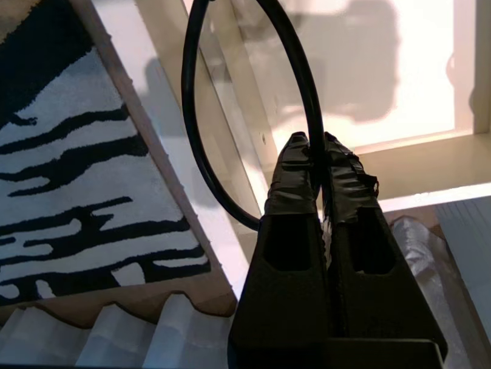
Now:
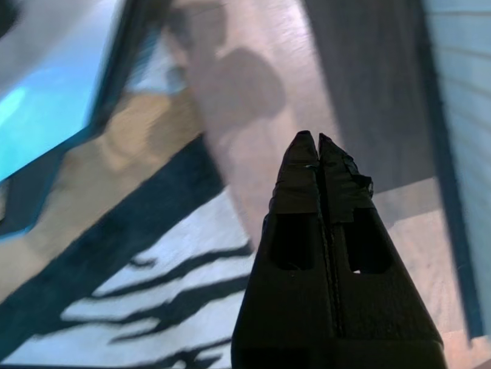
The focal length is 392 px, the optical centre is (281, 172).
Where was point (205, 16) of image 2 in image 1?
out of view
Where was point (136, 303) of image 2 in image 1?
[26, 159]
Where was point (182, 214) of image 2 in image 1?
[54, 72]
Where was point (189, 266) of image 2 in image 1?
[70, 126]
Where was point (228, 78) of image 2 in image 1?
out of view
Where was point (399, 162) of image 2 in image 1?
hidden
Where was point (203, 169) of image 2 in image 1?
[68, 25]
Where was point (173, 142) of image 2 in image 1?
out of view
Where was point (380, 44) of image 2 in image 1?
out of view
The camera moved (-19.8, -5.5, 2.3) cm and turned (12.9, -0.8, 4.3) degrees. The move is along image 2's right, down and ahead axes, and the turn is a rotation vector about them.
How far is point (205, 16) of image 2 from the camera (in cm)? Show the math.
In image 1: out of view, so can't triangulate
Depth ≈ 49.2 cm
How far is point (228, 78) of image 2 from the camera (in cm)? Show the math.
In image 1: out of view, so can't triangulate
Depth ≈ 52.0 cm
